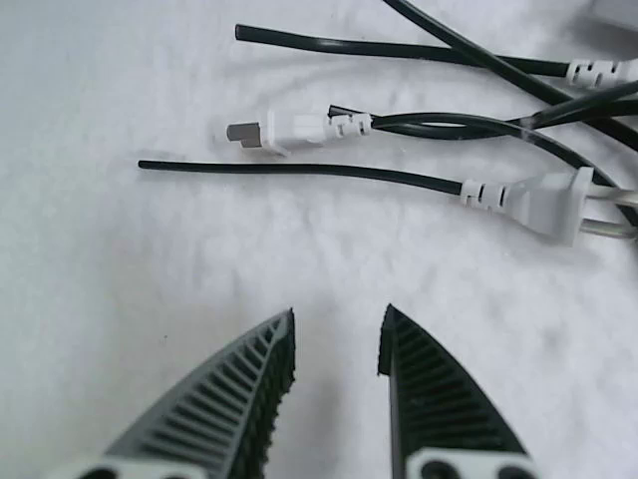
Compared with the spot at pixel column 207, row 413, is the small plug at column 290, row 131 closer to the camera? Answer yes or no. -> No
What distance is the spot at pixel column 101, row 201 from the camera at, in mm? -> Approx. 191 millimetres
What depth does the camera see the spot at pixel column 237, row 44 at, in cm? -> Approx. 20.1 centimetres
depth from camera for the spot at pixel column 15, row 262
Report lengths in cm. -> Approx. 19.1 centimetres
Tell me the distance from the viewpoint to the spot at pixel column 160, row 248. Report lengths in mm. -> Approx. 178 millimetres
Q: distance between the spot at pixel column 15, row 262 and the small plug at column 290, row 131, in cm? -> Approx. 13.0 centimetres
